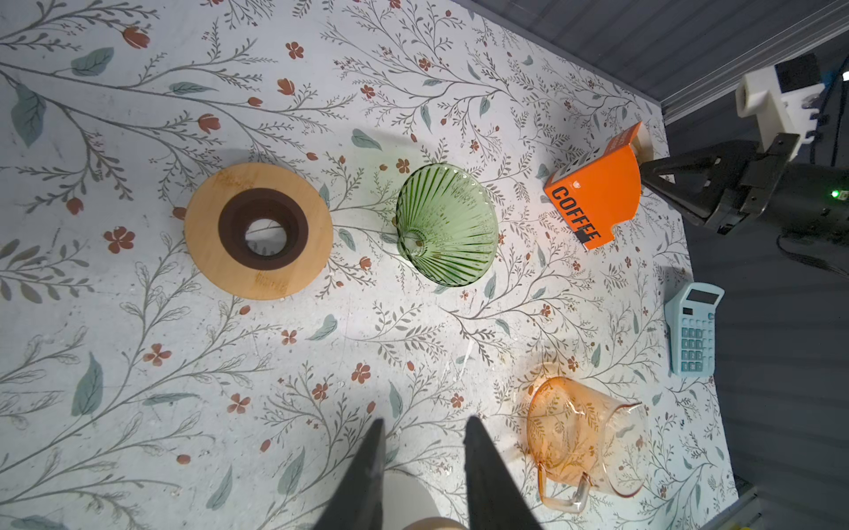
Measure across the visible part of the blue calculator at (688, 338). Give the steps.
Actual size ≈ 14.6 cm
Endpoints: (684, 376), (696, 282)
Size in the image = √((696 - 684)² + (376 - 282)²) = 95 px
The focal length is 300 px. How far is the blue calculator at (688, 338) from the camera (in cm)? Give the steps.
Depth = focal length · actual size / size in the image = 300 · 14.6 / 95 = 46.1 cm
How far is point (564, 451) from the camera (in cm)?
34.4
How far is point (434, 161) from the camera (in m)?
0.342
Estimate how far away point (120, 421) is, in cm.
19.3
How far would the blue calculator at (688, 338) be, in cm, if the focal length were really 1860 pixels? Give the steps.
Depth = focal length · actual size / size in the image = 1860 · 14.6 / 95 = 285.9 cm
